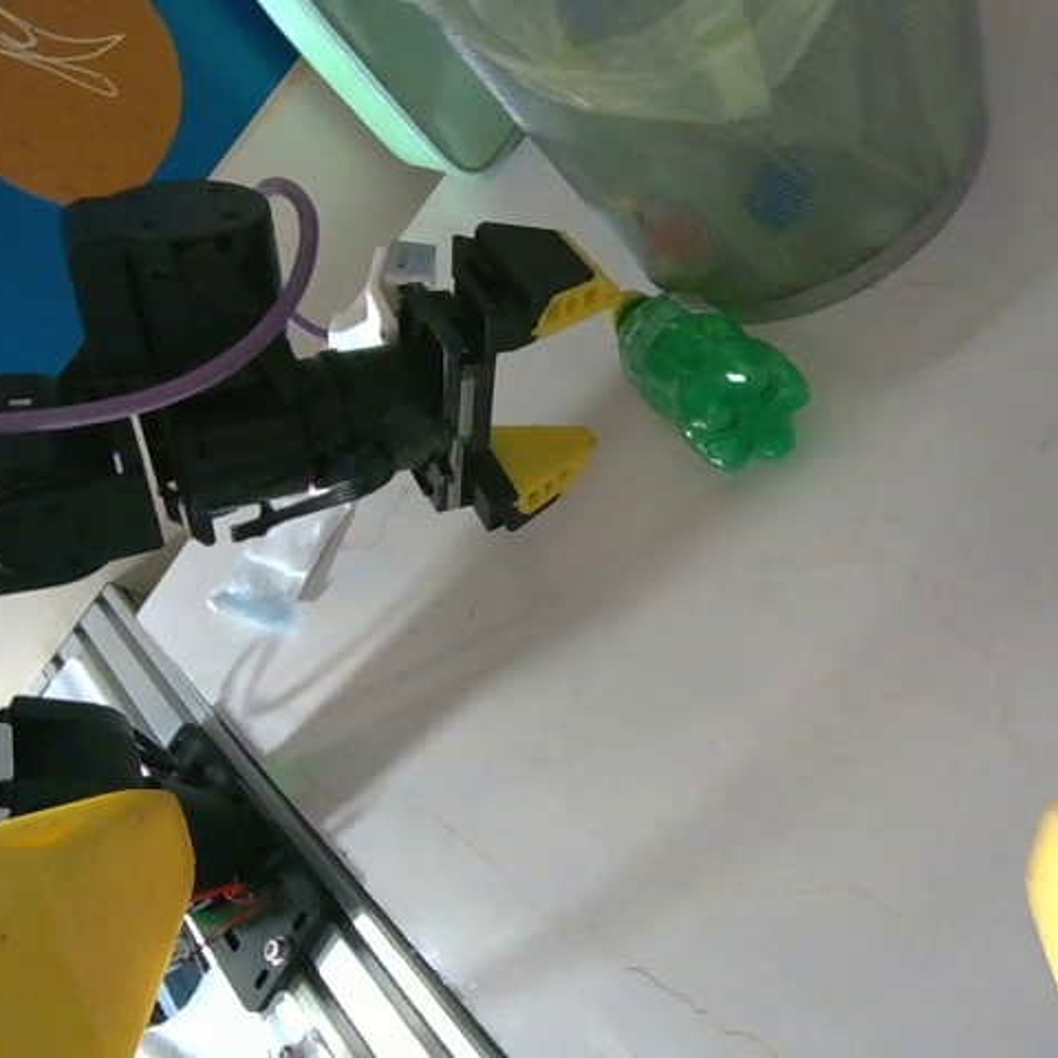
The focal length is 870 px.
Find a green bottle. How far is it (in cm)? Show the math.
Position in the image: (721, 384)
Edges: (676, 423), (739, 328)
Size in the image = sqrt((739 - 676)^2 + (423 - 328)^2) = 114 px
Real size: about 5.5 cm
Depth = focal length * real size / size in the image = 870 * 5.5 / 114 = 42.0 cm
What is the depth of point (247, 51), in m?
0.656
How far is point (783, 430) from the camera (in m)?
0.410
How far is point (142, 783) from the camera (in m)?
0.432
